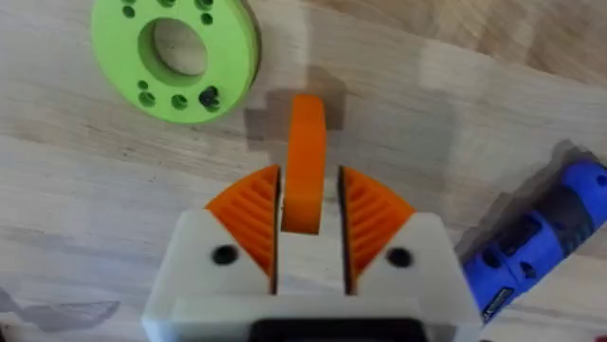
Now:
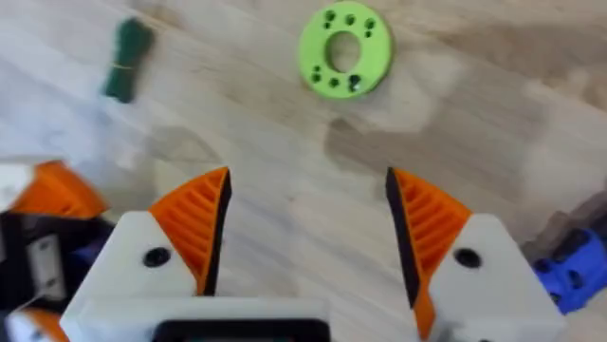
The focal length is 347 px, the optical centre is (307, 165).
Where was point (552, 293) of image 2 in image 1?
[501, 287]
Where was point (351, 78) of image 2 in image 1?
[203, 94]
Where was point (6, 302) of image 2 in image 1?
out of view
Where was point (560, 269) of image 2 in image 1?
[511, 262]
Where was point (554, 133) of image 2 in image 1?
[493, 110]
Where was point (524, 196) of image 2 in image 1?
[463, 185]
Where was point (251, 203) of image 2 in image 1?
[129, 260]
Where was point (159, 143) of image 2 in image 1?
out of view
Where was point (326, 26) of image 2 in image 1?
[130, 12]
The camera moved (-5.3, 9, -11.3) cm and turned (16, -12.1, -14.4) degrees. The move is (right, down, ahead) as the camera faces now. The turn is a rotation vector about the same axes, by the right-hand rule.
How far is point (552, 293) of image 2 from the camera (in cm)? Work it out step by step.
In image 1: (501, 287)
Lens distortion: small
Without the rotation = (501, 287) rotated by (-16, 12.1, 14.4) degrees = (598, 524)
Disparity in y = 524 − 293 = 231 px
Pixels from centre = 524 − 165 = 359 px
Depth = (focal length × move down − pixels from centre × move ahead) / disparity = (347 × 9 − 359 × (-11.3)) / 231 = (3123 − (-4056.7)) / 231 = 7179.7 / 231 = 31.1 cm
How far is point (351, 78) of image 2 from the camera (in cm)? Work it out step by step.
In image 1: (203, 94)
Lens distortion: small
Without the rotation = (203, 94) rotated by (-16, 12.1, 14.4) degrees = (288, 179)
Disparity in y = 179 − 78 = 101 px
Pixels from centre = 179 − 165 = 14 px
Depth = (focal length × move down − pixels from centre × move ahead) / disparity = (347 × 9 − 14 × (-11.3)) / 101 = (3123 − (-158.2)) / 101 = 3281.2 / 101 = 32.5 cm
